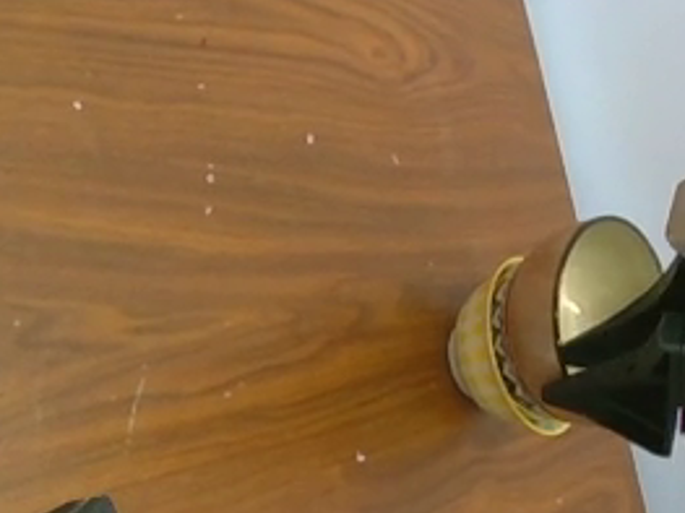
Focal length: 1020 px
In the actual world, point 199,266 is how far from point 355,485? 15.5 cm.
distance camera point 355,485 57.7 cm.
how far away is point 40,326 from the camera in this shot 45.0 cm.
